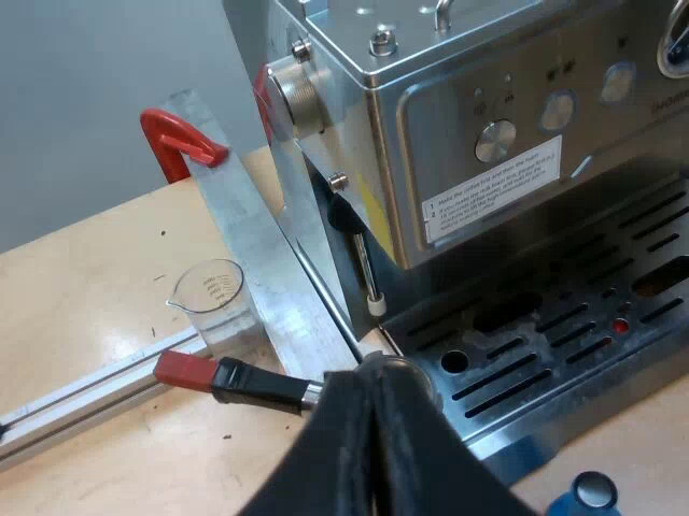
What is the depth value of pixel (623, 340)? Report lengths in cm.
44.4

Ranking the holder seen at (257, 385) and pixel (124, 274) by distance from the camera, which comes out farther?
pixel (124, 274)

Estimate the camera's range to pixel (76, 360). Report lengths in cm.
60.2

